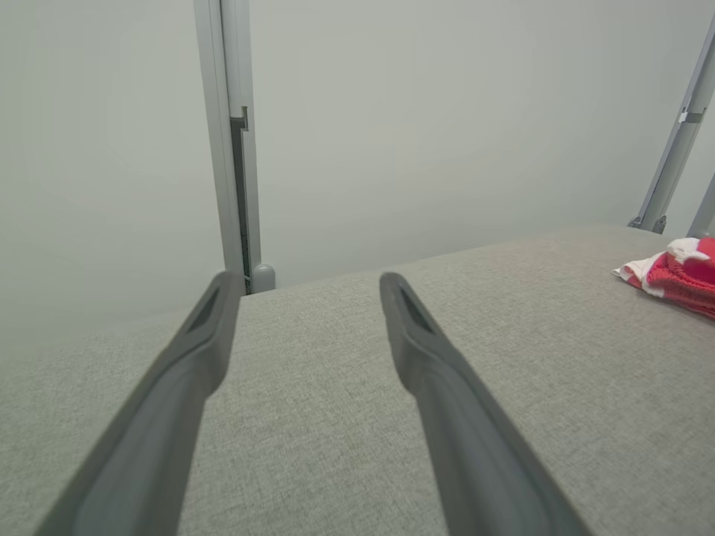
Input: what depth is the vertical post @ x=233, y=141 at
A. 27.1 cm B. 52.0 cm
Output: B.
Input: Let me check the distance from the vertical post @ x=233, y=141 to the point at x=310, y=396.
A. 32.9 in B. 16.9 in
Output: B.
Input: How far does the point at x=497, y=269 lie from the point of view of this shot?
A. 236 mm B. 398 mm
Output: B.
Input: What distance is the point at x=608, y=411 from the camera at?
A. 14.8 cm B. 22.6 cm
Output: B.
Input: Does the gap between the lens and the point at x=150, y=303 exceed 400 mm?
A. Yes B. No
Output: A.
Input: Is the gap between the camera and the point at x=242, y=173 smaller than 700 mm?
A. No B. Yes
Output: B.
